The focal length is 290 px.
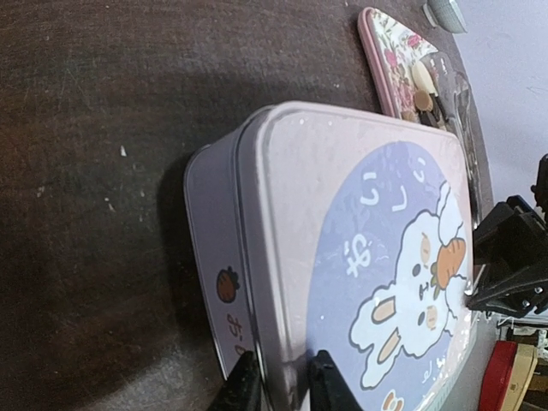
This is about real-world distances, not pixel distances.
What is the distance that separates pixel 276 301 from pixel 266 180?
36 millimetres

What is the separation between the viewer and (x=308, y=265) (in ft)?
0.305

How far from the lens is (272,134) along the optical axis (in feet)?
0.283

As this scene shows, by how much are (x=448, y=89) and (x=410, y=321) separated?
0.979 feet

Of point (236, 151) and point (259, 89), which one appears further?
point (259, 89)

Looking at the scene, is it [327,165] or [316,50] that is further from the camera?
[316,50]

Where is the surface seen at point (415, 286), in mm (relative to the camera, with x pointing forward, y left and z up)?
(139, -71, -39)

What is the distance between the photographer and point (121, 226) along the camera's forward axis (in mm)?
107

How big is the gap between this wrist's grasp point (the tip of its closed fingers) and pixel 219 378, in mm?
58

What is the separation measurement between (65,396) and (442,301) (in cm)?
21.2

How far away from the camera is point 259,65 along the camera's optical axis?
157 millimetres

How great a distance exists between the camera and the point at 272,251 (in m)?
0.084

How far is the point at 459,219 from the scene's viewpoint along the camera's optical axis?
176mm

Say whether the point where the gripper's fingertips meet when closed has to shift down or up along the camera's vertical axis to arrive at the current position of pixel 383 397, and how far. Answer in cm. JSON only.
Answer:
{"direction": "down", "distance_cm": 4.2}

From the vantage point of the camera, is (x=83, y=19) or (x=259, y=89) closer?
(x=83, y=19)

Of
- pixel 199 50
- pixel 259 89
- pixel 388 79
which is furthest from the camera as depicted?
pixel 388 79

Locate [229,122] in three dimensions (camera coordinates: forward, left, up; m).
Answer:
(0.143, 0.027, 0.048)

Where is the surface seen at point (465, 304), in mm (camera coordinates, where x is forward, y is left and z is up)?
(186, -143, -70)

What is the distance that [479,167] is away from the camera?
492 millimetres

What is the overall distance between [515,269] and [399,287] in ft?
0.581

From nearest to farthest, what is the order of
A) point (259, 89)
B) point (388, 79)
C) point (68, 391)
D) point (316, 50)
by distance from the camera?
point (68, 391), point (259, 89), point (316, 50), point (388, 79)

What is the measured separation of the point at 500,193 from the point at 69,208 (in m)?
0.826

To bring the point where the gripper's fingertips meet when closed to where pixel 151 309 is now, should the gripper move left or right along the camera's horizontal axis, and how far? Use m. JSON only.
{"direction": "left", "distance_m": 0.058}

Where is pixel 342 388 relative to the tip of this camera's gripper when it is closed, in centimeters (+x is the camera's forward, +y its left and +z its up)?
(-2.6, -1.5, 0.6)

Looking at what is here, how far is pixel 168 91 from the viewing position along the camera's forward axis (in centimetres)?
12.2

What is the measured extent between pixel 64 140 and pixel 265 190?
0.087m

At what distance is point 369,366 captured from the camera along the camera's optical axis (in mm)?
115
